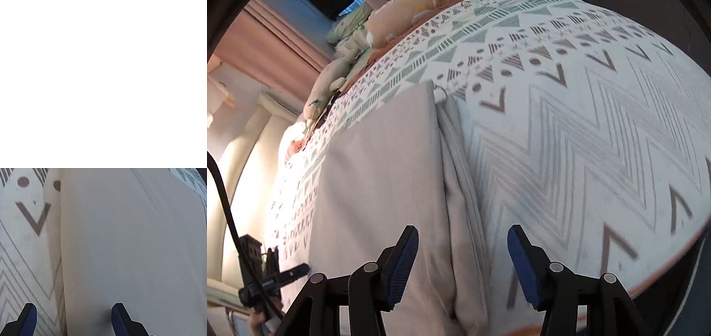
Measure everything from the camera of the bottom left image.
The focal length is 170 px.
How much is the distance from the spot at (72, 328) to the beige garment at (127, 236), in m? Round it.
about 0.11 m
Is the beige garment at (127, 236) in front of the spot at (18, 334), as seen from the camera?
no
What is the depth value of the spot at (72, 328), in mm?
about 126 mm
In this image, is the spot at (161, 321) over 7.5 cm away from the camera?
yes
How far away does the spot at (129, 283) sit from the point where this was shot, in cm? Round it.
about 17 cm
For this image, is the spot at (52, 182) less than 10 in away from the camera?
yes
